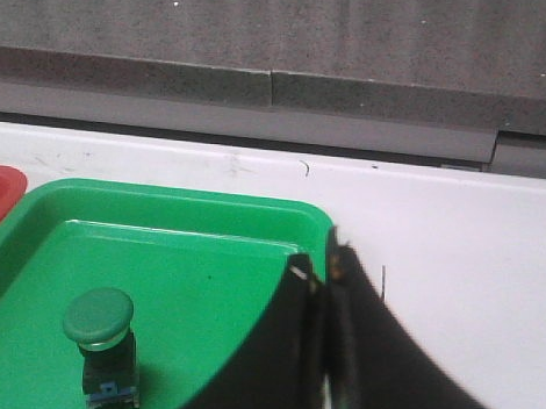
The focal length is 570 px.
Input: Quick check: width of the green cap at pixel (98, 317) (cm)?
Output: Maybe 3.6 centimetres.
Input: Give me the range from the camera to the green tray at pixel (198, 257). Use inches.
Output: About 18.3 inches from the camera.
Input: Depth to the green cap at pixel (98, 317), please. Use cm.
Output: The green cap at pixel (98, 317) sits about 32.0 centimetres away.
